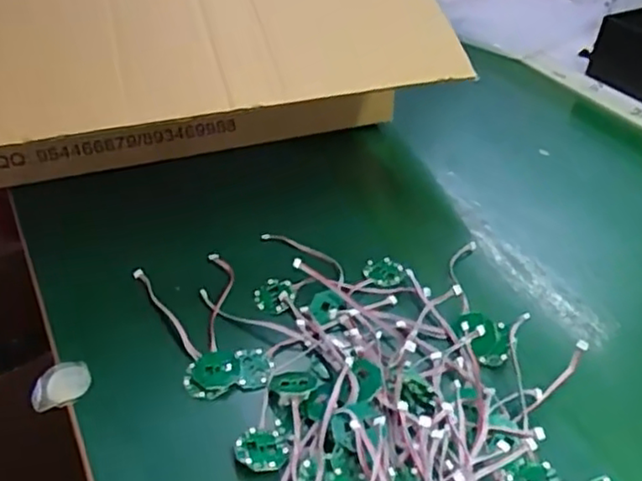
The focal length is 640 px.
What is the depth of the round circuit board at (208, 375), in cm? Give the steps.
Endpoints: (184, 376), (239, 376)
True size ~ 4.0 cm
Size in pixels = 239 - 184 = 55 px
Distance = focal length * true size / size in pixels = 640 * 4.0 / 55 = 46.5 cm
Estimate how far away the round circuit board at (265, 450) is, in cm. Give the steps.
Endpoints: (233, 450), (289, 450)
True size ~ 3.6 cm
Size in pixels = 289 - 233 = 56 px
Distance = focal length * true size / size in pixels = 640 * 3.6 / 56 = 41.1 cm
